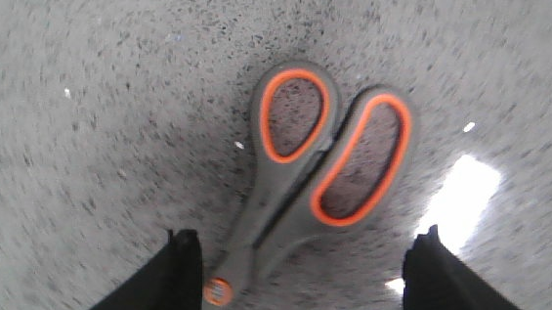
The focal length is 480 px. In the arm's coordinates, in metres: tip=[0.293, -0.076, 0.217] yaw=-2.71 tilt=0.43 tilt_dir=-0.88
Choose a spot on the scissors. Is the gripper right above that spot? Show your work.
Scissors: at (282, 216)
Where the gripper would land: (325, 216)
Error right in the picture: about -0.019 m
Error up in the picture: about -0.001 m
Picture right, in the arm's axes = (cos(yaw), sin(yaw)) = (cos(-2.71), sin(-2.71)) = (-0.908, -0.418)
Picture up, in the arm's axes = (-sin(yaw), cos(yaw)) = (0.418, -0.908)
Move = error right * picture right + error up * picture up = -0.019 * (-0.908, -0.418) + (-0.001) * (0.418, -0.908) = (0.017, 0.009) m
Goal = tip + move = (0.293, -0.076) + (0.017, 0.009) = (0.310, -0.067) m
Length of the move = sqrt(0.017^2 + 0.009^2) = 0.019 m
Lined up (within 0.02 m)? 0.019 < 0.02, so yes
